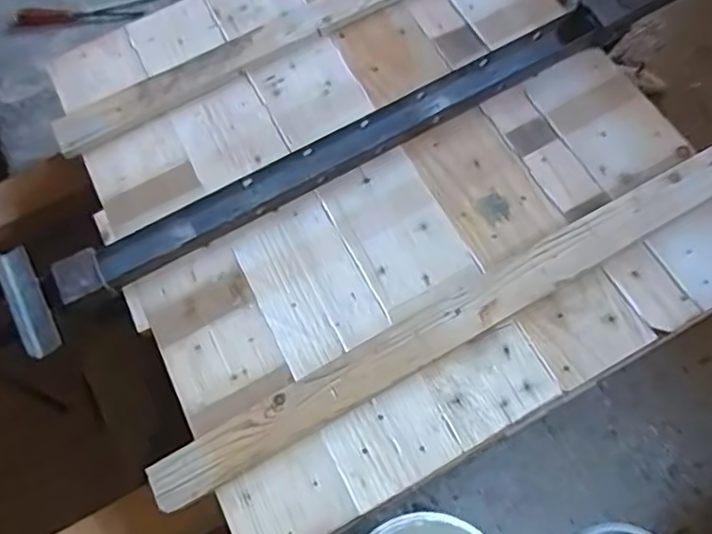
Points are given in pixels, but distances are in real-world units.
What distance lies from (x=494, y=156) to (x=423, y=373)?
31.7 centimetres

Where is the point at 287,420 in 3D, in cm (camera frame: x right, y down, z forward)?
(-7.8, 17.5, 74.2)

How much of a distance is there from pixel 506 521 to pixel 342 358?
0.340m

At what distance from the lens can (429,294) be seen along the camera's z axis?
2.617 ft

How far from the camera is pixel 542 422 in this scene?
35.17 inches

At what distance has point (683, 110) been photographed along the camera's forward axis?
1083 millimetres

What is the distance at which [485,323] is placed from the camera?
0.761 metres

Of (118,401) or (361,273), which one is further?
(118,401)

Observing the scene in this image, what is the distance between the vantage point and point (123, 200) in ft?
2.967

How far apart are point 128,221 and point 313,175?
265 millimetres

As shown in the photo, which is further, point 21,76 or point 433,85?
point 21,76

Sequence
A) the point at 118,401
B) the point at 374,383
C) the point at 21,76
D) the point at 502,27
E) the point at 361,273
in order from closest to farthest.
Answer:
the point at 374,383
the point at 361,273
the point at 502,27
the point at 118,401
the point at 21,76

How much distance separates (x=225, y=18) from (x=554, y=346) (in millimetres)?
719

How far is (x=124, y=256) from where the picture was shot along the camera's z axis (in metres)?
0.849

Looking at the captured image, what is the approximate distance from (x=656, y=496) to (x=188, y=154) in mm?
802

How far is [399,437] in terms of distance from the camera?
0.741 metres

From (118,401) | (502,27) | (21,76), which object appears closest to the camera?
(502,27)

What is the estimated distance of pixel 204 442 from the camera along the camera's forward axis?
0.743 metres

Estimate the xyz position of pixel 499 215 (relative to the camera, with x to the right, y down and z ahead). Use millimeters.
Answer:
(190, -68, 827)

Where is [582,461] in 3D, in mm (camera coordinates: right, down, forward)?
(314, 269, 887)

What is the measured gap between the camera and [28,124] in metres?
1.237

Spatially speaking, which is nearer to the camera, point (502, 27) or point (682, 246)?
point (682, 246)

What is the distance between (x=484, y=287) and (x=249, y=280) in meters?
0.302
